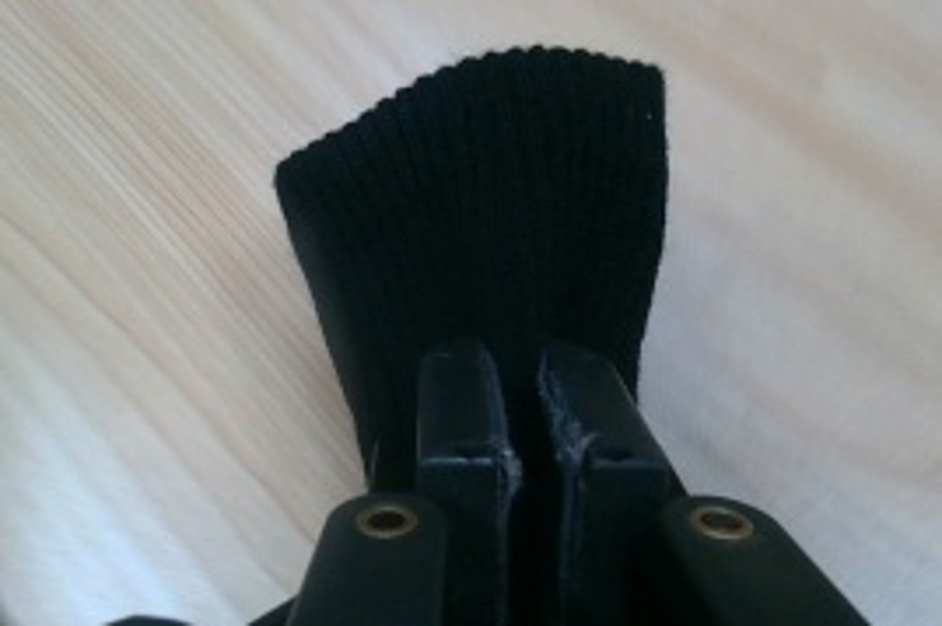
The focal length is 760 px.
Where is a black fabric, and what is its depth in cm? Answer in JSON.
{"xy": [474, 204], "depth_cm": 11.1}
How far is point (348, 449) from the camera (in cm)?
15.5
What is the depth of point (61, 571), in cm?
15.0
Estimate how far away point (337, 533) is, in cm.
7.2
